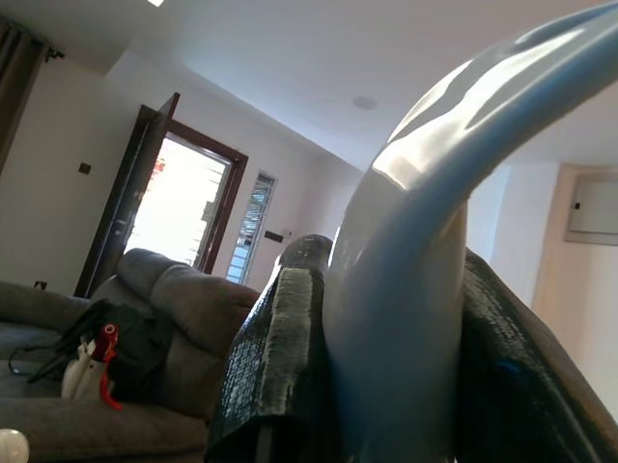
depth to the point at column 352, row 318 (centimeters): 5.7
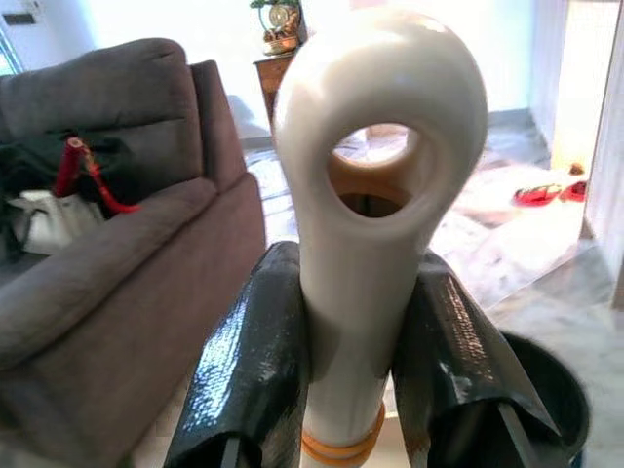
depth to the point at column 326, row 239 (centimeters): 6.1
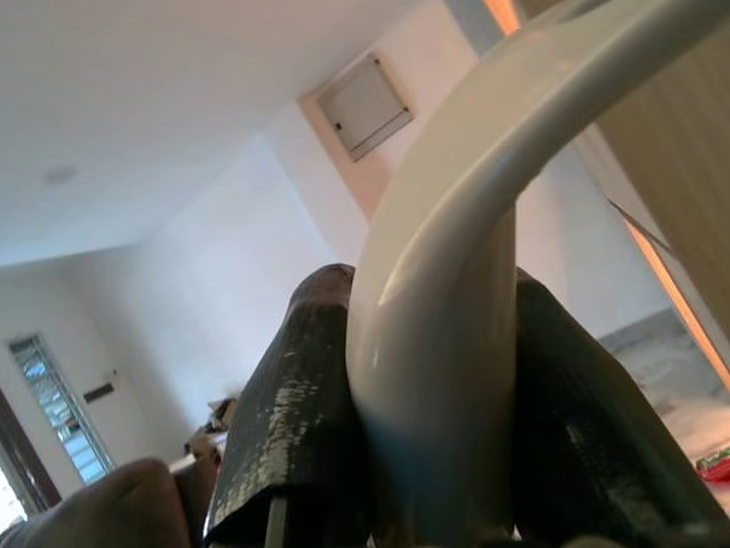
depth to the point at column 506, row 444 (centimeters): 6.2
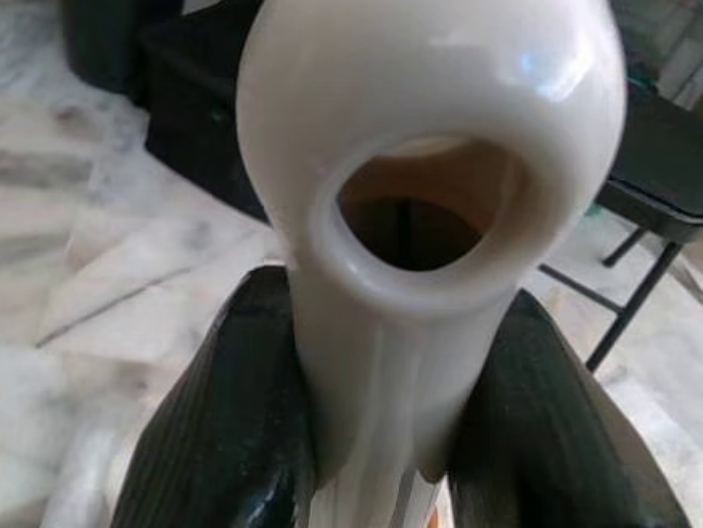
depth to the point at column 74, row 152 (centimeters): 108.4
